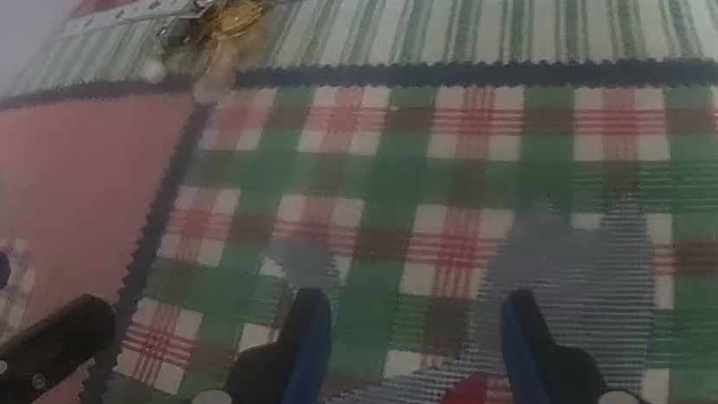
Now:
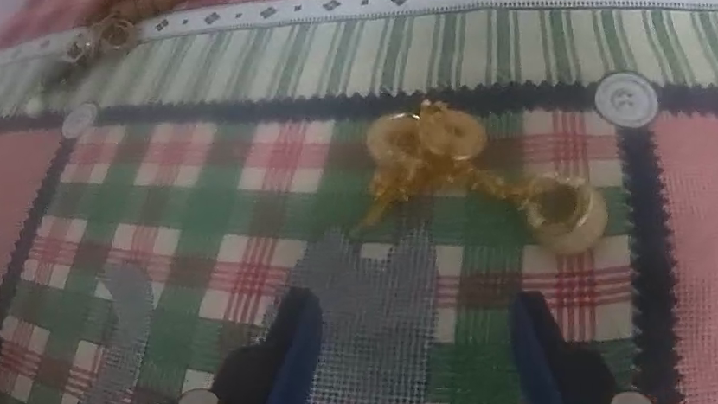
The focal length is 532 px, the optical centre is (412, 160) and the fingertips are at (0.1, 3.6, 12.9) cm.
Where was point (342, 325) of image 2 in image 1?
[560, 295]
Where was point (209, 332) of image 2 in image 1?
[414, 310]
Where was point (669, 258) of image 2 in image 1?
out of view
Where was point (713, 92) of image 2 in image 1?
out of view
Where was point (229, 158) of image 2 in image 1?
[413, 124]
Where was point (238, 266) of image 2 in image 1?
[440, 238]
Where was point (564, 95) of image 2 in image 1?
out of view
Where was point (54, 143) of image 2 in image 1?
[184, 107]
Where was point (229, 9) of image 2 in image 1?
out of view
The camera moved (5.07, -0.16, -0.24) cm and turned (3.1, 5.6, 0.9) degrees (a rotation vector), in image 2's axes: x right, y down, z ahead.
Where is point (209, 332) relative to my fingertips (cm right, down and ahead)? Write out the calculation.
Match in image 1: (414, 310)
Lens distortion: too large to triangulate
Estimated depth ≈ 15.5 cm
Right of the camera ≈ -6.5 cm
Down from the camera ≈ 5.5 cm
From the fingertips = (right, down, depth) − fingertips = (-6.5, 5.5, 15.5) − (0.1, 3.6, 12.9) = (-6.6, 1.9, 2.6) cm
Between the fingers? no
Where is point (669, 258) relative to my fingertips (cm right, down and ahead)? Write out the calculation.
Match in image 1: out of view, so can't triangulate
Estimated depth ≈ 14.3 cm
Right of the camera ≈ 7.6 cm
Down from the camera ≈ 2.9 cm
From the fingertips = (right, down, depth) − fingertips = (7.6, 2.9, 14.3) − (0.1, 3.6, 12.9) = (7.5, -0.7, 1.4) cm
Between the fingers? no
